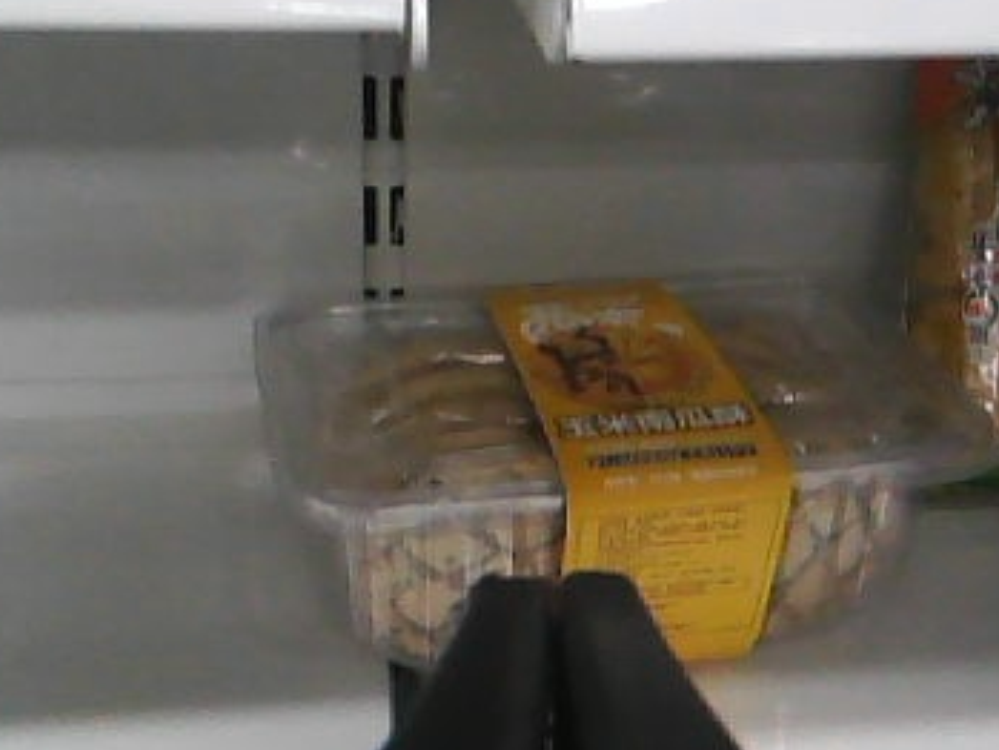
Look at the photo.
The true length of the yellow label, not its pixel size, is 14.4 cm.
